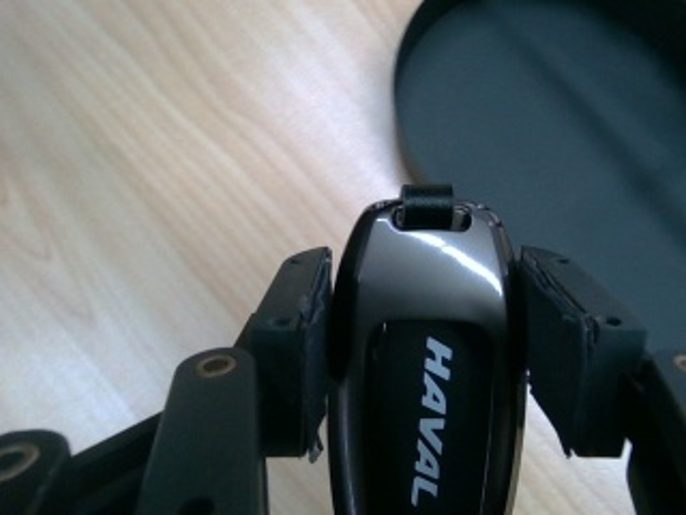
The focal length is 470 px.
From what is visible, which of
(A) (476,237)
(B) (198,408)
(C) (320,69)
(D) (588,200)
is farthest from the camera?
(C) (320,69)

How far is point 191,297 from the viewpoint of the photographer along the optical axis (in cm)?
24.2

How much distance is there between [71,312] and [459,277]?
0.755ft

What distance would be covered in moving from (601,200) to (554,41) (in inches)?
3.57

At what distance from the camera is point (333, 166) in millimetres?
244

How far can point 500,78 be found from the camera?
0.24m

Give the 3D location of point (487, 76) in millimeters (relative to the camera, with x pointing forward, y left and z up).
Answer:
(243, -78, 97)

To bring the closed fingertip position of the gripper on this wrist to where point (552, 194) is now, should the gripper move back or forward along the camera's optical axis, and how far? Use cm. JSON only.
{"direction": "forward", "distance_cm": 11.9}

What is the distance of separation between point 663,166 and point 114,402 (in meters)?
0.30

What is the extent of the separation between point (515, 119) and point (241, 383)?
0.726 ft

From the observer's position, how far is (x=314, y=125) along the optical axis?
9.78 inches

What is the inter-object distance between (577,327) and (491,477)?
35 millimetres

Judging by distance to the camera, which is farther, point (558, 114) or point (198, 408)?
point (558, 114)

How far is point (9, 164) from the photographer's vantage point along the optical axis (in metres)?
0.26

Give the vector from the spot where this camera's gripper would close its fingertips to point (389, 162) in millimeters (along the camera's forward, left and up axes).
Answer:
(130, -5, 56)

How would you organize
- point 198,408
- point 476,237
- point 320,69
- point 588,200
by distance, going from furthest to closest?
point 320,69, point 588,200, point 476,237, point 198,408

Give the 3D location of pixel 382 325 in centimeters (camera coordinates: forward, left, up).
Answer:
(8.1, -0.7, -1.2)

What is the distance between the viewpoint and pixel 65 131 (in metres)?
0.26

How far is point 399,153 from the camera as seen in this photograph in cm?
24.1

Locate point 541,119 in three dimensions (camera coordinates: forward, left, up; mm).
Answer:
(236, -105, 73)

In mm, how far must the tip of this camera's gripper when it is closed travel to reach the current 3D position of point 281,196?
148

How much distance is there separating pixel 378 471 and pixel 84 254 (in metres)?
0.22

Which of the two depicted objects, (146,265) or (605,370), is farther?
(146,265)

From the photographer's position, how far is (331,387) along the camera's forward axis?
0.291 ft

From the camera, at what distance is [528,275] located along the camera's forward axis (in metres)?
0.08

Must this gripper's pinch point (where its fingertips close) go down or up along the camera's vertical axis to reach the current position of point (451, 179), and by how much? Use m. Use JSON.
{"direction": "up", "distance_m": 0.047}

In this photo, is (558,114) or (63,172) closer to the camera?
(558,114)
